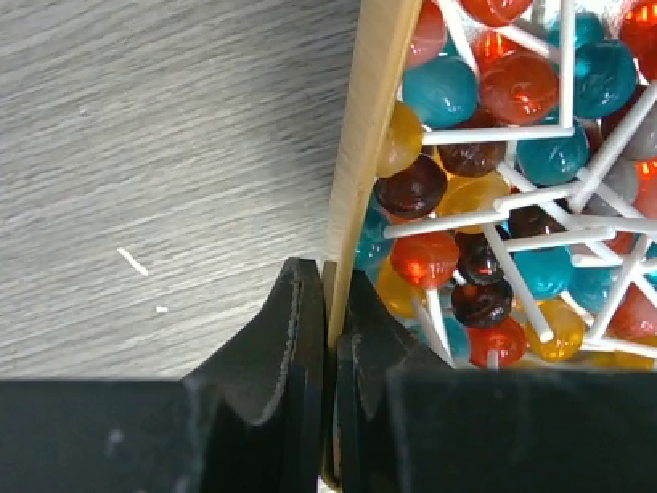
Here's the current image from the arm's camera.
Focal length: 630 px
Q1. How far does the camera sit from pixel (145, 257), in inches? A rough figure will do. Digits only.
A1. 7

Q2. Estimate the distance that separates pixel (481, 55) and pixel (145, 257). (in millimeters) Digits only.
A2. 110

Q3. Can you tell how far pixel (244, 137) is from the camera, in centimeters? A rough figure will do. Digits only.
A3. 16

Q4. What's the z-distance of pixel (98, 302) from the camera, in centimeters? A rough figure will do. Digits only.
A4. 19

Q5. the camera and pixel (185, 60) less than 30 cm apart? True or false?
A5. true

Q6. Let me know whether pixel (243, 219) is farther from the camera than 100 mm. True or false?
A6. true

